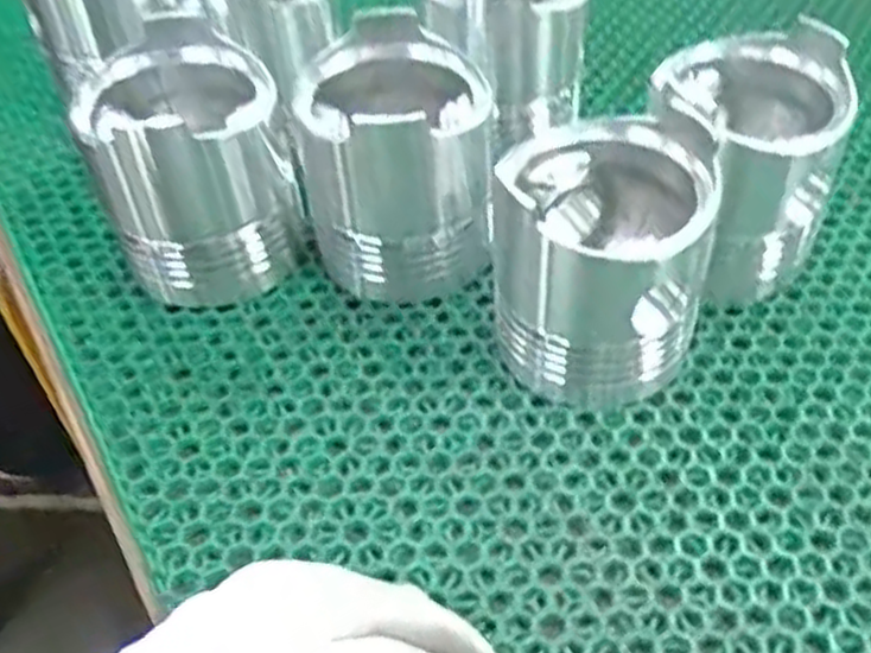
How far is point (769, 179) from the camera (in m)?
0.38
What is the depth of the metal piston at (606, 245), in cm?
37.9
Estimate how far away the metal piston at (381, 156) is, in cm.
42.2
